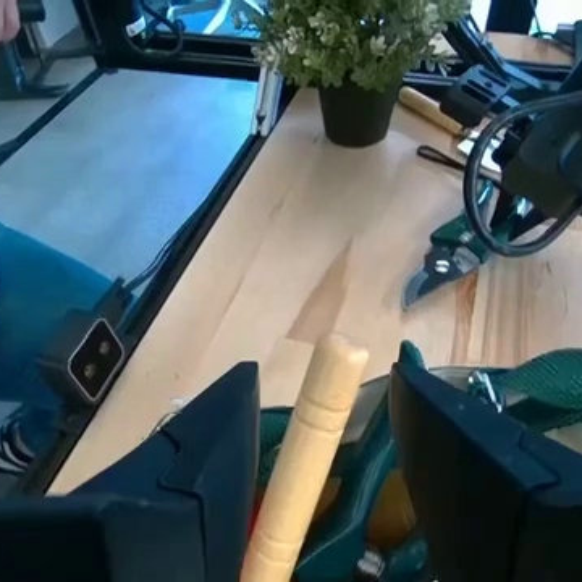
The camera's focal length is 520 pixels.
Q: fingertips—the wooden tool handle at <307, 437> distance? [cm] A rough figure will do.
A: 4
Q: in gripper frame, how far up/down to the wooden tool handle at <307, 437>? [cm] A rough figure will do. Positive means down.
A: 3
